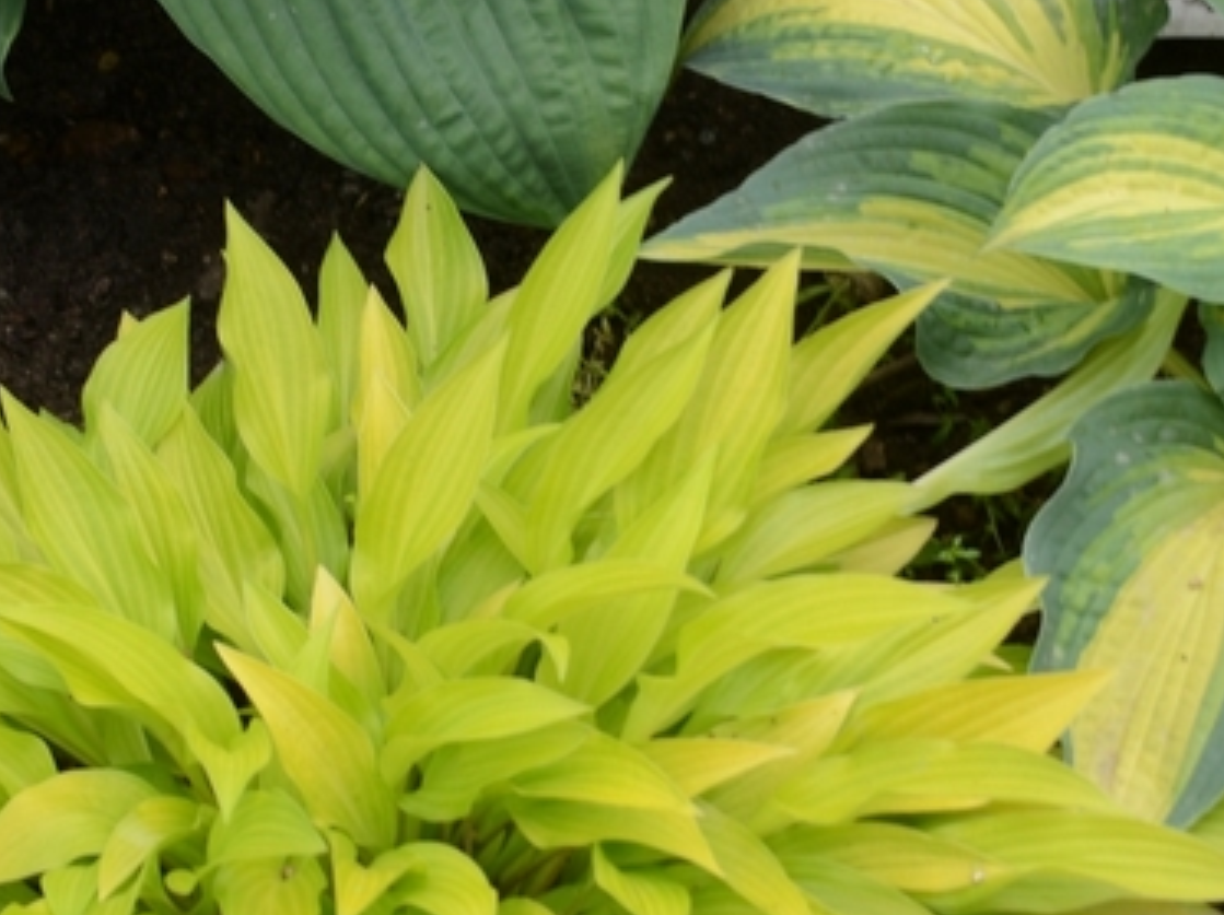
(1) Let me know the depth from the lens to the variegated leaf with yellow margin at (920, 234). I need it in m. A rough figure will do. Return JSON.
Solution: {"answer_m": 0.86}
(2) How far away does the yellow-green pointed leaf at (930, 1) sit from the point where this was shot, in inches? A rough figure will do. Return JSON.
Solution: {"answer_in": 35}
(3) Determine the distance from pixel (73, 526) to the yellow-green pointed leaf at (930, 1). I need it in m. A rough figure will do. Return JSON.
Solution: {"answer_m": 0.28}
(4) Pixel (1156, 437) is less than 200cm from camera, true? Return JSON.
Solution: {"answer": true}
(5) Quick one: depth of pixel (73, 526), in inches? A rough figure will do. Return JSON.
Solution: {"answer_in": 30}
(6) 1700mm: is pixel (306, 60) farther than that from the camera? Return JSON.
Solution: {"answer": false}
